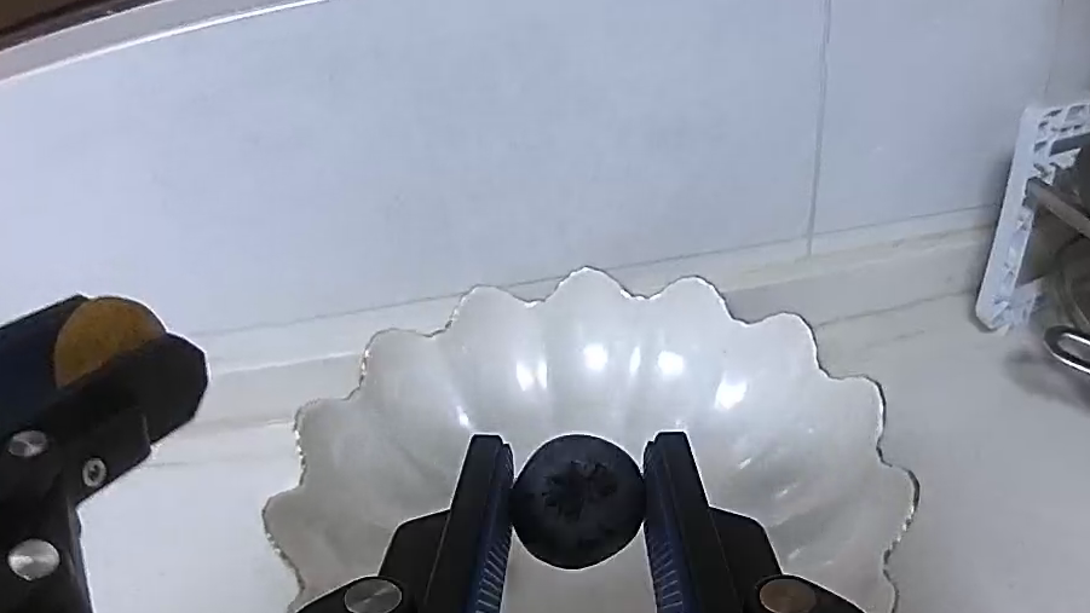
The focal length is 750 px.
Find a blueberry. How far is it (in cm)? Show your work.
Pixel: (576, 496)
Edge pixels: (528, 550), (626, 452)
Apparent size = √((626 − 528)² + (550 − 452)²) = 139 px
Actual size ≈ 2.2 cm
Distance = focal length × actual size / apparent size = 750 × 2.2 / 139 = 11.9 cm
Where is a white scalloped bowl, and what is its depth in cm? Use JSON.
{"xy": [616, 365], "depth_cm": 41.9}
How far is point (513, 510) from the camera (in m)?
0.113
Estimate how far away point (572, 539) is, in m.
0.110
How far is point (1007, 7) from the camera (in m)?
0.398
